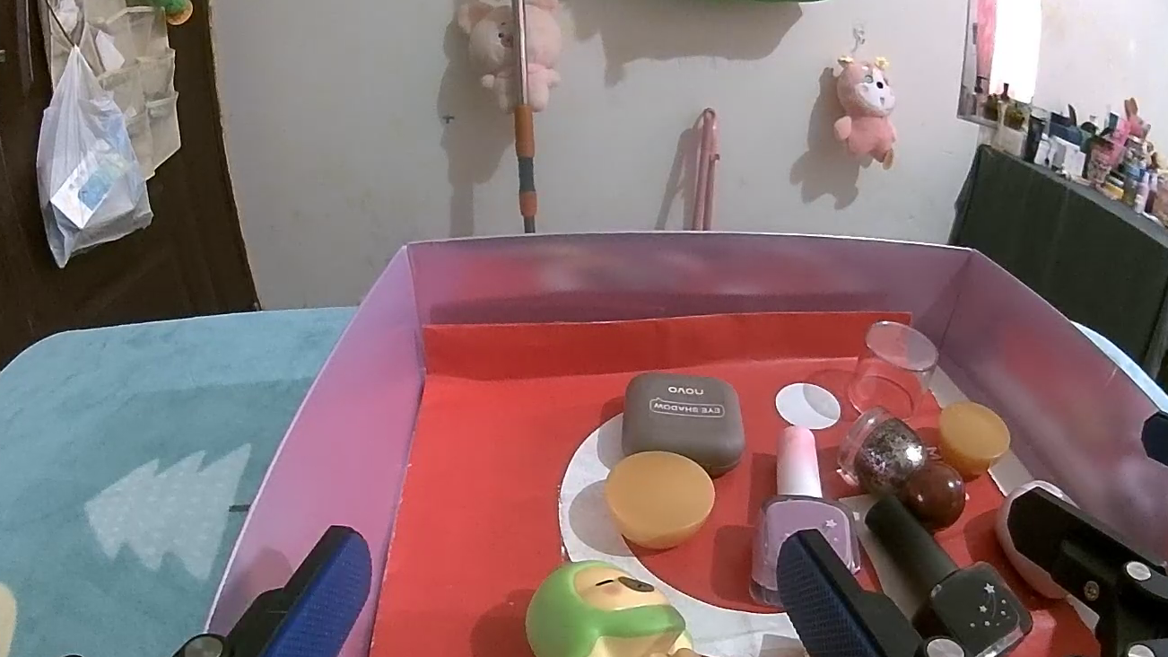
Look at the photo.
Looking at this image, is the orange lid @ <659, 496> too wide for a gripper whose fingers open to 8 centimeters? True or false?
false
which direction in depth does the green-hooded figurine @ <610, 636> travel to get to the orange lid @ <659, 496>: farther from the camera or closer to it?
farther
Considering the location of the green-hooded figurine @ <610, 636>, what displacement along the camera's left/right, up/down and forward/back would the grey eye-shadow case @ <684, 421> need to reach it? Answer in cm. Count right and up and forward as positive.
(-3.5, -4.4, -9.2)
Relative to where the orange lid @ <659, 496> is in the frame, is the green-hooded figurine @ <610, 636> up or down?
down
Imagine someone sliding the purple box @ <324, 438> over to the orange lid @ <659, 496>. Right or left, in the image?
right
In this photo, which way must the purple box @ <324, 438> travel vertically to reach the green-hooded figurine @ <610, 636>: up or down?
down
